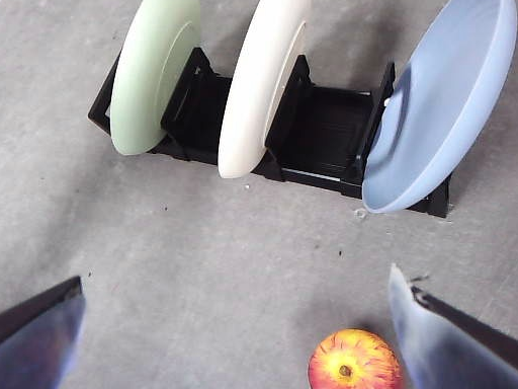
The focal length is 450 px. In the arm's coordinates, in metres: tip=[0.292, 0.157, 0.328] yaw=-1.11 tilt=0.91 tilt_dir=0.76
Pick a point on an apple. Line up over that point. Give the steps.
Apple: at (355, 370)
Where the gripper would land: (354, 384)
Error right in the picture ≈ 0.002 m
Error up in the picture ≈ 0.010 m
Picture right, in the arm's axes = (cos(yaw), sin(yaw)) = (cos(-1.11), sin(-1.11)) = (0.445, -0.896)
Picture up, in the arm's axes = (-sin(yaw), cos(yaw)) = (0.896, 0.445)
Move = error right · picture right + error up · picture up = 0.002 · (0.445, -0.896) + 0.010 · (0.896, 0.445) = (0.010, 0.003) m
New position = tip + move = (0.292, 0.157) + (0.010, 0.003) = (0.302, 0.160) m
Distance to move = √(0.010² + 0.003²) = 0.010 m
Lined up before moving (within 0.02 m)? 0.010 < 0.02, so yes
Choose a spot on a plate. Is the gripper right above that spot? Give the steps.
Plate: at (449, 85)
Where the gripper would land: (354, 384)
Error right in the picture ≈ 0.107 m
Error up in the picture ≈ 0.228 m
Picture right, in the arm's axes = (cos(yaw), sin(yaw)) = (cos(-1.11), sin(-1.11)) = (0.445, -0.896)
Picture up, in the arm's axes = (-sin(yaw), cos(yaw)) = (0.896, 0.445)
Move = error right · picture right + error up · picture up = 0.107 · (0.445, -0.896) + 0.228 · (0.896, 0.445) = (0.252, 0.006) m
New position = tip + move = (0.292, 0.157) + (0.252, 0.006) = (0.544, 0.163) m
Distance to move = √(0.252² + 0.006²) = 0.252 m
Lined up (within 0.02 m)? 0.252 ≥ 0.02, so no
